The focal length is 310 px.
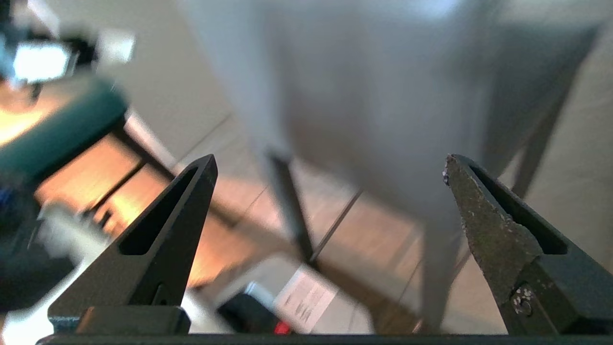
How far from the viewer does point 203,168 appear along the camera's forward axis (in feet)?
0.37

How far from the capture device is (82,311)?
0.06m

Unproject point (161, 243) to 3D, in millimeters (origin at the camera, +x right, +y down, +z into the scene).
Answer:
(-37, 18, 78)

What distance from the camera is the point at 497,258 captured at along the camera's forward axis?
0.281 ft

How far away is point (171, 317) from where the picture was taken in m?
0.06

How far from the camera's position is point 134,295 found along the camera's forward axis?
65 millimetres

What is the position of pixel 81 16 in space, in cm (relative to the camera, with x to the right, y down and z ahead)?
(-126.8, -88.1, 171.8)

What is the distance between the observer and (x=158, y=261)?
0.08 metres

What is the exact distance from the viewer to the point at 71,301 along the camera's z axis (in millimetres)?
63

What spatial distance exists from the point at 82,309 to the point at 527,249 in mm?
99

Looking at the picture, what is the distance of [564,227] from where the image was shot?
779 mm

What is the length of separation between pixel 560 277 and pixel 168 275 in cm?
9.2

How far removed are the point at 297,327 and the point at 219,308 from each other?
0.20 meters

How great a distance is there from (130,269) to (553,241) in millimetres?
103

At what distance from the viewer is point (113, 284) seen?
6.6 cm

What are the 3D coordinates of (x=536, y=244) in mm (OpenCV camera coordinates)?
(56, 17, 75)
